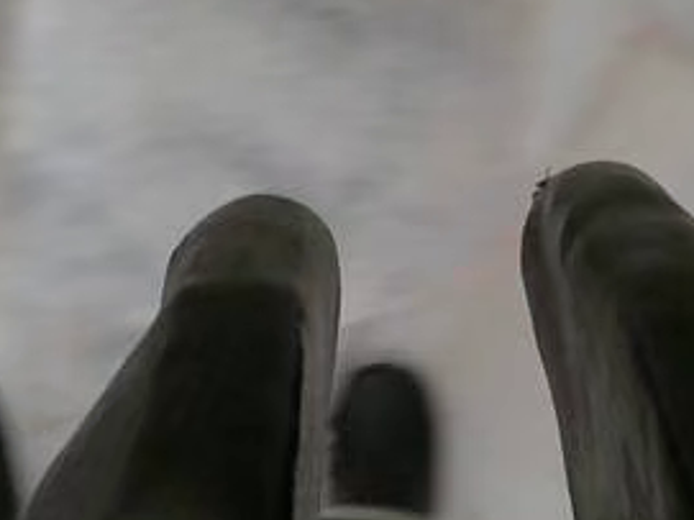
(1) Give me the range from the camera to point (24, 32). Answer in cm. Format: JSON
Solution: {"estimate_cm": 64.8}
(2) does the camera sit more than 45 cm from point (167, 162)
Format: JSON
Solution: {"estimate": true}
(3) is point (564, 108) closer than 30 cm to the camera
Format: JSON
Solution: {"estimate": false}
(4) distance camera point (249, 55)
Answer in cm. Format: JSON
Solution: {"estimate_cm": 63.3}
